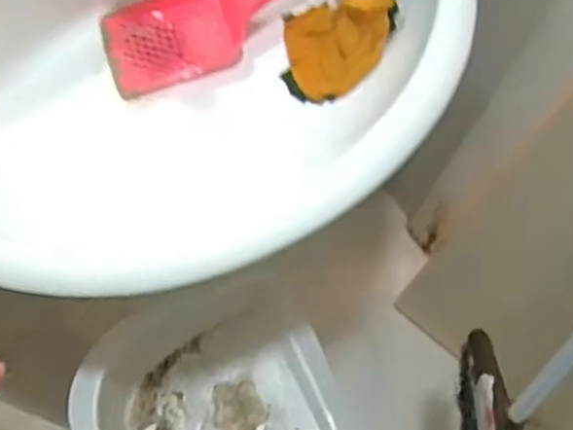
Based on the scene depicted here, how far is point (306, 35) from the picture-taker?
709 millimetres

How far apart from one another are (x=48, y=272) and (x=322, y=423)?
407 millimetres

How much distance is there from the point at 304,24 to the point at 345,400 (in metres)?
0.697

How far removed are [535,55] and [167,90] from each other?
39.6 cm

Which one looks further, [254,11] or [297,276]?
[297,276]

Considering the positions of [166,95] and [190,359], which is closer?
[166,95]

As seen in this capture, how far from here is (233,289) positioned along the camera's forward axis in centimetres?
87.0

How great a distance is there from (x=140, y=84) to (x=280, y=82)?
0.132 metres

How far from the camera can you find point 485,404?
2.395 ft

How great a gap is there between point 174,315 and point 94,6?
33.9cm

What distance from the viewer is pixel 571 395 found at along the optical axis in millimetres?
1130

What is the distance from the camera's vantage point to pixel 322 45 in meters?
0.697

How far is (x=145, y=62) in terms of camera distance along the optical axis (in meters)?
0.725

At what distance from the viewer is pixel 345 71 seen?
0.679 meters

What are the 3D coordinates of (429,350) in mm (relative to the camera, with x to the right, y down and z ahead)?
(232, 220, 1224)

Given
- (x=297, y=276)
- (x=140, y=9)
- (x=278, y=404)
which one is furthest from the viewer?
(x=297, y=276)

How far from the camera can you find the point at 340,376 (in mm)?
1221

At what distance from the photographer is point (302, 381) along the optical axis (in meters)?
0.830

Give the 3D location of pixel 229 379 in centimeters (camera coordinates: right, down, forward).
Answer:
(-6.3, 18.1, 83.4)

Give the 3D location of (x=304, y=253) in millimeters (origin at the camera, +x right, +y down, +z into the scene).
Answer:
(30, 62, 1215)

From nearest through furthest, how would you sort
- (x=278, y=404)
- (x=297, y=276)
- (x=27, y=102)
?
(x=27, y=102)
(x=278, y=404)
(x=297, y=276)

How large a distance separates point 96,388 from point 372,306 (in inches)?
23.80

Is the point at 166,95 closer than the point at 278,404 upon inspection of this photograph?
Yes
